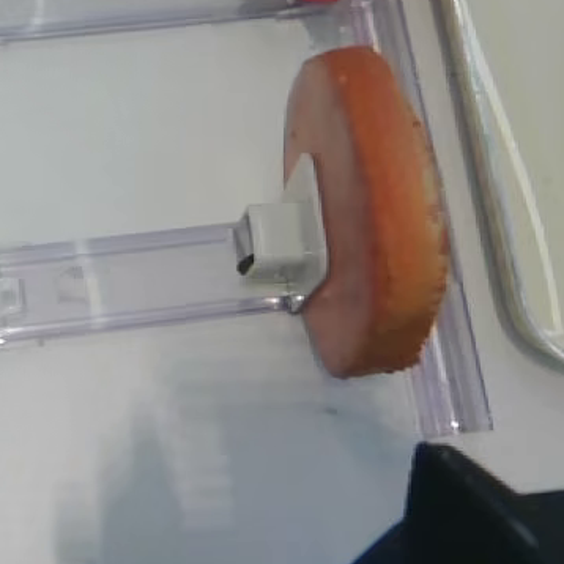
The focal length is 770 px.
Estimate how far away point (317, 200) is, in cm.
22.0
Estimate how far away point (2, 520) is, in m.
0.26
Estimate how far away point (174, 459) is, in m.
0.26
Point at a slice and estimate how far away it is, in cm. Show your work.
Location: (369, 317)
Edge pixels: (347, 48), (387, 371)
Span in the image = √((387 - 347)² + (371 - 48)²) = 325 px
True span ≈ 8.7 cm
Distance from the camera = focal length × true span / span in the image = 770 × 8.7 / 325 = 20.6 cm
